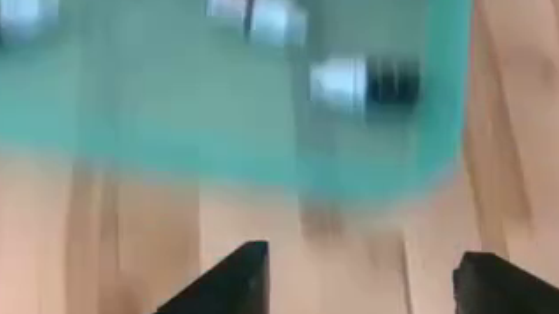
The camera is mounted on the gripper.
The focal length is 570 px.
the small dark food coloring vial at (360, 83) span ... 5.2 centimeters
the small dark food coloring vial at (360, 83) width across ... 2.8 centimeters
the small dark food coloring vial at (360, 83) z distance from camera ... 26.9 centimeters
